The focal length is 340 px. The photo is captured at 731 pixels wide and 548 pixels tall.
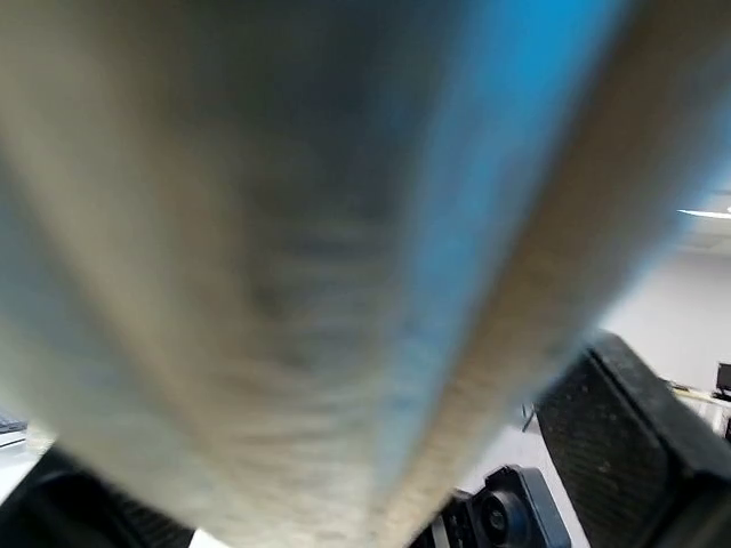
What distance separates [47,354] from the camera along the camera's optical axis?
5.5cm

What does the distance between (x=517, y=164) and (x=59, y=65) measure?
8.8cm

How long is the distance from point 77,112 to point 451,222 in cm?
7.2

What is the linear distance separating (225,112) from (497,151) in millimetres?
50

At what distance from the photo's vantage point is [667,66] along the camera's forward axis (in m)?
0.07

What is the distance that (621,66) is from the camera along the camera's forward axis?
66mm

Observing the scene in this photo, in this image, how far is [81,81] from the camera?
0.06 m

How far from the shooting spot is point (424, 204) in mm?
62

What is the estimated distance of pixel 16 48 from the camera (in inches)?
2.55

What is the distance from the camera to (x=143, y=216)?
6.1 centimetres

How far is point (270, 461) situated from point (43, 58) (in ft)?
0.29

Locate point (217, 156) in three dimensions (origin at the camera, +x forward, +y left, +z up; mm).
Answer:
(63, 29, 25)

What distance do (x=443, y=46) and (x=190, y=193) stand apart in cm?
5.5

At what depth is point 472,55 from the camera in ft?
0.21

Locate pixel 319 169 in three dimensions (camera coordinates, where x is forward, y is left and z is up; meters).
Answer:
(0.064, 0.010, 0.023)

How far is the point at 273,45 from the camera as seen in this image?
0.06 metres

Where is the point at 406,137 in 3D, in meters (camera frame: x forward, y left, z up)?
(0.065, -0.006, 0.029)
